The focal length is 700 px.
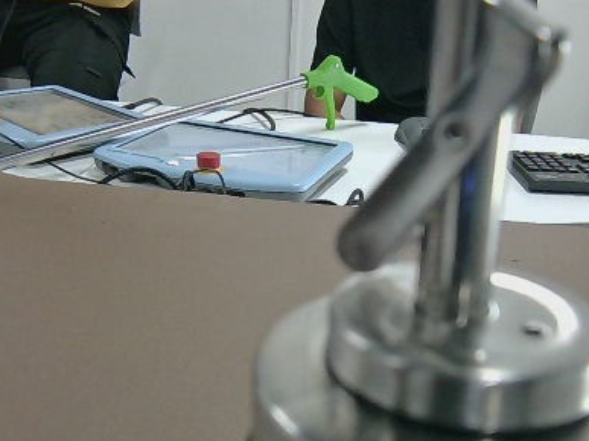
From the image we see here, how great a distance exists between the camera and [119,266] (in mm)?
469

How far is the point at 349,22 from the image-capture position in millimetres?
1516

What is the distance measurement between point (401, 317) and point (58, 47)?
1.41 m

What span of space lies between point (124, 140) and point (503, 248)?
607 mm

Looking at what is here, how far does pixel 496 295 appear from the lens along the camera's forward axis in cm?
20.8

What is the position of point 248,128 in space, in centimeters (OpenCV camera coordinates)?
(-6.7, -13.6, 105.4)

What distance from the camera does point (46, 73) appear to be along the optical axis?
140.8 centimetres

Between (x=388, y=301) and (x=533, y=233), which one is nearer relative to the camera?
(x=388, y=301)

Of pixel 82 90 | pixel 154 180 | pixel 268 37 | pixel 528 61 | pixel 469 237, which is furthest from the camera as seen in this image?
pixel 268 37

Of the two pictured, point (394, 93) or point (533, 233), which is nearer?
point (533, 233)

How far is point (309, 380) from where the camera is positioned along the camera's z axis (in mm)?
197

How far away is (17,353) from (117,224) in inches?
6.99

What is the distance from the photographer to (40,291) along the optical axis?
433 millimetres

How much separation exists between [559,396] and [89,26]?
4.959 ft

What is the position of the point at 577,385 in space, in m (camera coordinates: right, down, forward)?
(0.073, 0.042, 0.177)

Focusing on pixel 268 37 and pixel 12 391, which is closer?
pixel 12 391

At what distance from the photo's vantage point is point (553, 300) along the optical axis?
8.15 inches

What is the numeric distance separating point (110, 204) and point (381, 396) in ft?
1.40

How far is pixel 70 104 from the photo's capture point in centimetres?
114.5

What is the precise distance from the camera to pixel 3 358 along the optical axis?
364 millimetres

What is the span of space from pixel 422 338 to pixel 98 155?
2.584ft

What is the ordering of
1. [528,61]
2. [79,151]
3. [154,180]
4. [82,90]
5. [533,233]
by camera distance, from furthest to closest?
[82,90] → [79,151] → [154,180] → [533,233] → [528,61]

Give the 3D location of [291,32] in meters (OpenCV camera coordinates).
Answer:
(-0.009, -0.636, 2.437)
